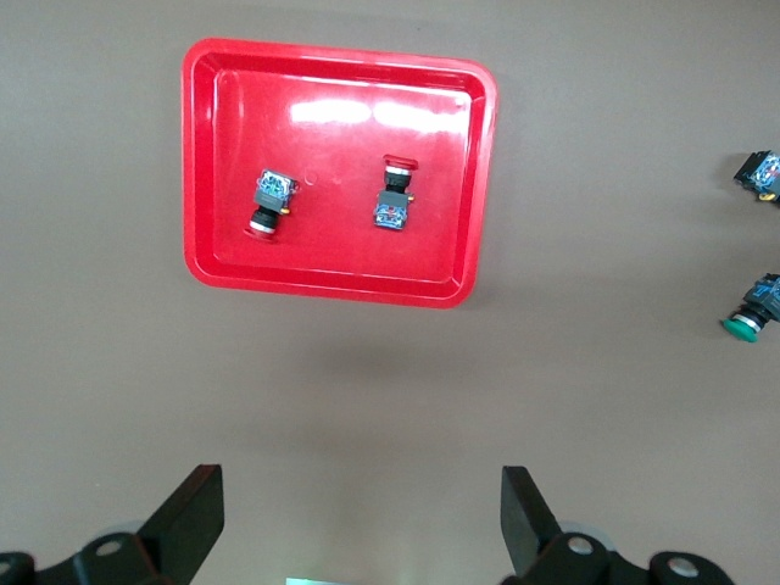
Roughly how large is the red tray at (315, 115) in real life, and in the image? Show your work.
Actual span ≈ 33.1 cm
Opposite edges: (183, 159), (485, 186)
Apparent span = √((485 - 183)² + (186 - 159)²) = 303 px
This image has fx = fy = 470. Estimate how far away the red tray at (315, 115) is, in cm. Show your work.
Depth = focal length × actual span / apparent span = 470 × 33.1 / 303 = 51.3 cm
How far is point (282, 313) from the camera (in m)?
0.580
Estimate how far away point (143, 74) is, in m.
0.521
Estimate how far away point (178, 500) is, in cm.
12.5
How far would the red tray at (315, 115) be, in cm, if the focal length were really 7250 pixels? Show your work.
Depth = focal length × actual span / apparent span = 7250 × 33.1 / 303 = 792.0 cm
